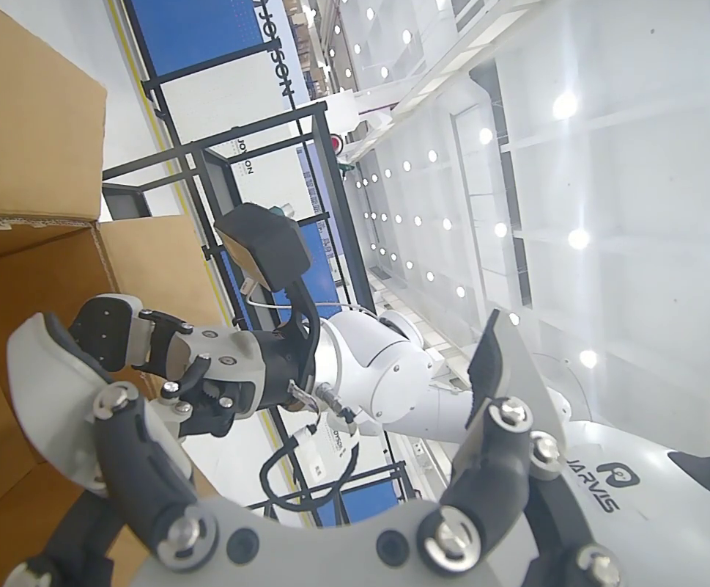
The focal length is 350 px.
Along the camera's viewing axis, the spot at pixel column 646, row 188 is 3.8 m out.
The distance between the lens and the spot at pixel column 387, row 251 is 6.9 m.
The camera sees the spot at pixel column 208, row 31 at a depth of 2.5 m.
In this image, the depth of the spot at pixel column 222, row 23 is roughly 2.5 m.
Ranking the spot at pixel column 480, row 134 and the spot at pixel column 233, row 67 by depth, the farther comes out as the spot at pixel column 480, row 134.
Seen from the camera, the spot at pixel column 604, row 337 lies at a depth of 4.6 m.
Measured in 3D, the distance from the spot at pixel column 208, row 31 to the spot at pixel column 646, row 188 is 4.5 m.
